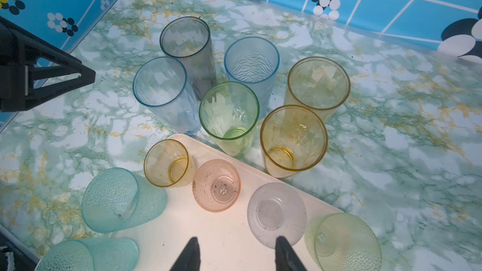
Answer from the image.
Input: Left of the end effector or right of it, where's the dimpled teal tumbler at (123, 202)?
(A) right
(B) left
Output: B
Input: Left of the end effector or right of it, where's the small amber tumbler at (285, 120)?
(A) right
(B) left
Output: A
Input: how much to move the arm left or right and up or down so it lines up with the tray at (237, 270)
(A) right 3mm, up 236mm
(B) right 3mm, down 236mm
Output: B
Input: Advance the TCP 300mm along its approach direction: would it remain short of the dimpled teal tumbler at (123, 202)?
(A) Yes
(B) No
Output: B
Input: Depth of the tray at (237, 270) from the viewer?
(A) 593mm
(B) 164mm
(C) 312mm
Output: C
